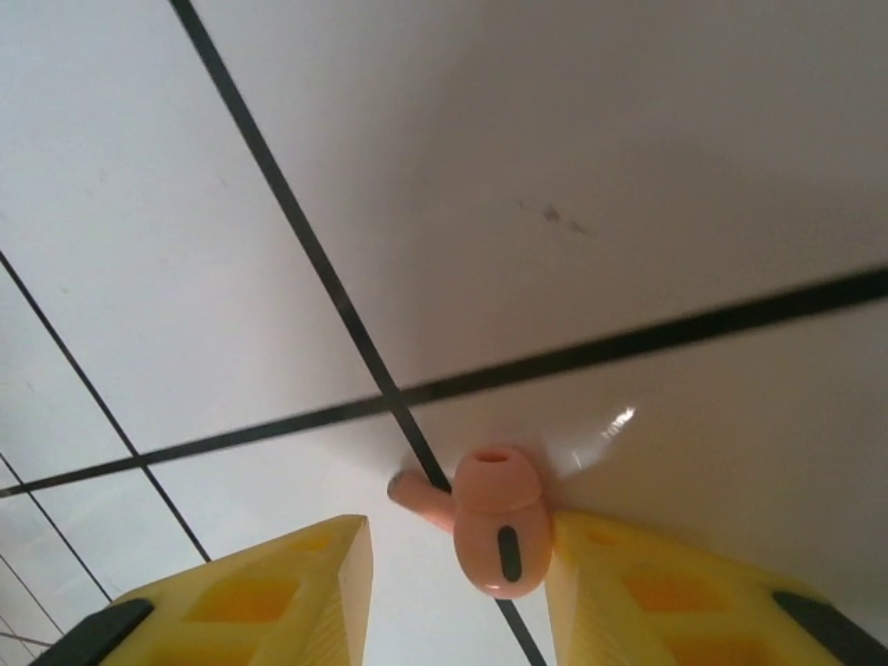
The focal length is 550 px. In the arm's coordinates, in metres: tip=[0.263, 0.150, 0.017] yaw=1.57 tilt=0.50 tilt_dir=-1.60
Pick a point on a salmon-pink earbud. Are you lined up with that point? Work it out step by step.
Salmon-pink earbud: at (493, 525)
Going straight down, the gripper lands at: (455, 541)
Gap right in the image ≈ 0.007 m
Gap up in the image ≈ 0.009 m
Image right, in the arm's axes = (cos(yaw), sin(yaw)) = (cos(1.57), sin(1.57)) = (0.001, 1.000)
Image up, in the arm's axes = (-sin(yaw), cos(yaw)) = (-1.000, 0.001)
Move = gap right · image right + gap up · image up = 0.007 · (0.001, 1.000) + 0.009 · (-1.000, 0.001) = (-0.009, 0.007) m
Goal = tip + move = (0.263, 0.150) + (-0.009, 0.007) = (0.254, 0.157) m
Distance to move = √((-0.009)² + 0.007²) = 0.011 m
Lined up (within 0.02 m)? 0.011 < 0.02, so yes
